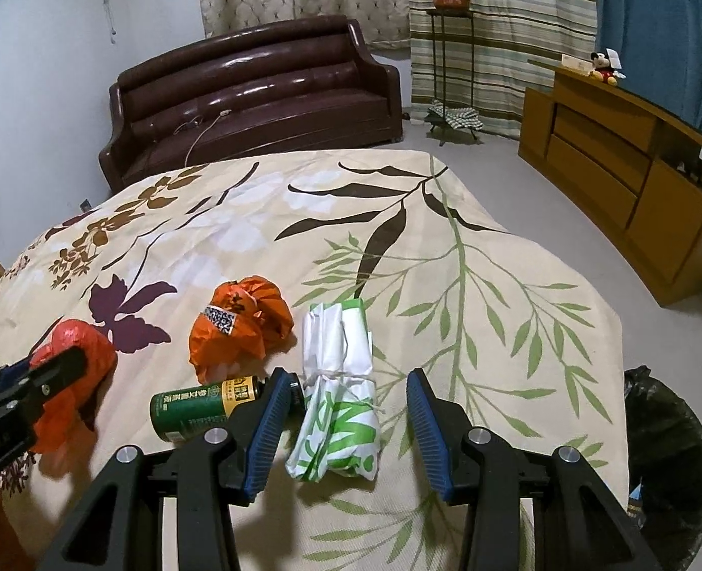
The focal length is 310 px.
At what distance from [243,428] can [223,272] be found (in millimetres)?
149

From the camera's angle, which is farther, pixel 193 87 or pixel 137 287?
pixel 193 87

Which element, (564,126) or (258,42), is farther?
(258,42)

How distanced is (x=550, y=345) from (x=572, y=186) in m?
1.637

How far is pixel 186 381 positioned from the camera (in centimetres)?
14.5

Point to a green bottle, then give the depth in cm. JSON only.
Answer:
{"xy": [197, 408], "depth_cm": 11.3}

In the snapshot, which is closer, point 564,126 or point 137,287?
point 137,287

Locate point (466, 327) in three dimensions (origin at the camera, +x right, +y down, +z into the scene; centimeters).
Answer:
(6.0, 2.1, 15.3)

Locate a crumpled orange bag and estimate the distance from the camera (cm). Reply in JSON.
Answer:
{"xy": [241, 322], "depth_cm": 13.1}

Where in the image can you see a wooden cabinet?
(628, 175)

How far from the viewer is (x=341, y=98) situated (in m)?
1.723

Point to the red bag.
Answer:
(73,336)

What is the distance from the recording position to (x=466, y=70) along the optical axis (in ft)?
5.463

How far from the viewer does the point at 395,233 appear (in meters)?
0.219

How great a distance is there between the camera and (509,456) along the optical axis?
64 millimetres

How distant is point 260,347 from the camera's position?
0.135 m

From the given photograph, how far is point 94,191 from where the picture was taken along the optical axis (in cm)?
155.5

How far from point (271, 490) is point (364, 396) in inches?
2.26

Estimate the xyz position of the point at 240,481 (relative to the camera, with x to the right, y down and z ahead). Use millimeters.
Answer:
(-26, 45, 58)

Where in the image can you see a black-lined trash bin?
(672, 458)

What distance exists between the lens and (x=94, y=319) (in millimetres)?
185

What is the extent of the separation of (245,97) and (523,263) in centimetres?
217.2
